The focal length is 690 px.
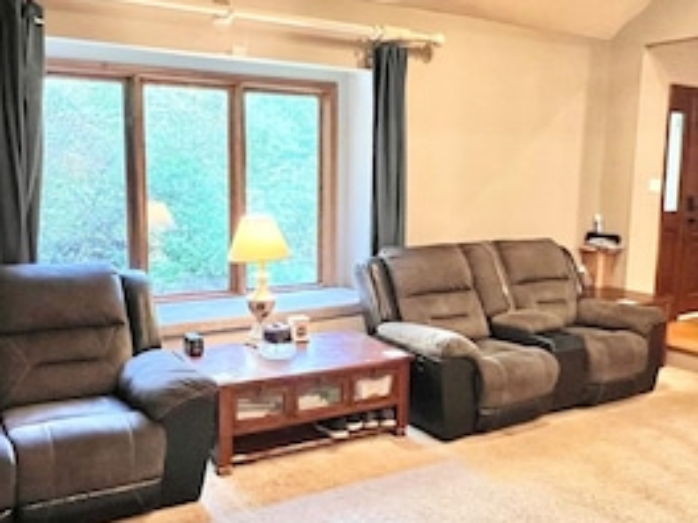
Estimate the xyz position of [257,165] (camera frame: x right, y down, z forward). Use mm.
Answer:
(-604, -625, 4500)

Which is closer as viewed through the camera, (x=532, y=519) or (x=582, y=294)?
(x=532, y=519)

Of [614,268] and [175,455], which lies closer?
[175,455]

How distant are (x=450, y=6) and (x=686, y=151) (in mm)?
2728

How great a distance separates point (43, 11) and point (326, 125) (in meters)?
1.97

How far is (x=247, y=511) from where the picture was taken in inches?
113

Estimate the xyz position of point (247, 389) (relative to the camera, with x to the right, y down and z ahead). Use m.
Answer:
(-0.49, 0.60, 3.23)

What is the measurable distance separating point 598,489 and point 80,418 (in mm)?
2261

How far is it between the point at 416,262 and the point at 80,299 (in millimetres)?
2054

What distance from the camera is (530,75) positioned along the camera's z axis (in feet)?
17.3

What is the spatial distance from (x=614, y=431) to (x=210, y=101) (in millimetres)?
3037

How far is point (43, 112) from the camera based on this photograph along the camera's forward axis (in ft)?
11.5

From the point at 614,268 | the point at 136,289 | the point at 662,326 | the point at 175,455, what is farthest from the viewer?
the point at 614,268

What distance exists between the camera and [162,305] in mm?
4191

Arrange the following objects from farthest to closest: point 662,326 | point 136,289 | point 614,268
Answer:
point 614,268, point 662,326, point 136,289

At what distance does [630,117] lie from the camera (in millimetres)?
5542

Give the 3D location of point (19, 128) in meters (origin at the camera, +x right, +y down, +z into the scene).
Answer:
(-1.56, -0.63, 3.22)

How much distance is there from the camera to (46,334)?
308 centimetres

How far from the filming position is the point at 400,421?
145 inches

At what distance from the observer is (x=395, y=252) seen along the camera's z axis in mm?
4365

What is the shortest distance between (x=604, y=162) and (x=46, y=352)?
14.8 ft

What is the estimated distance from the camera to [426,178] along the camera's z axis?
15.8 ft

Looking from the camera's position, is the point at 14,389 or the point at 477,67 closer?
the point at 14,389
